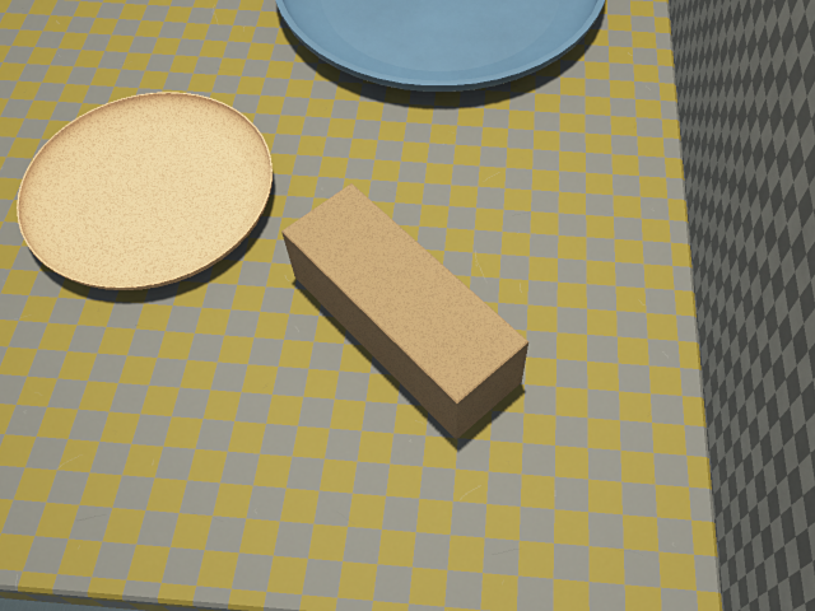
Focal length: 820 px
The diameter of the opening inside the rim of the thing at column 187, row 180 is 0.161m.
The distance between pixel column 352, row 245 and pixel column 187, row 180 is 0.157m.
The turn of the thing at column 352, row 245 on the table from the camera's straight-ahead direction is 37°.
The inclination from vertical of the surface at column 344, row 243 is 90°.
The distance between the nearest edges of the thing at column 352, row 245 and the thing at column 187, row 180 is 0.038m.
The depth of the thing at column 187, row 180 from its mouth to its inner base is 0.014m.
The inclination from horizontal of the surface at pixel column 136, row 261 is 0°.
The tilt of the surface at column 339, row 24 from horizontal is 1°.
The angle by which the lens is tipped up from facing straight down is 31°.
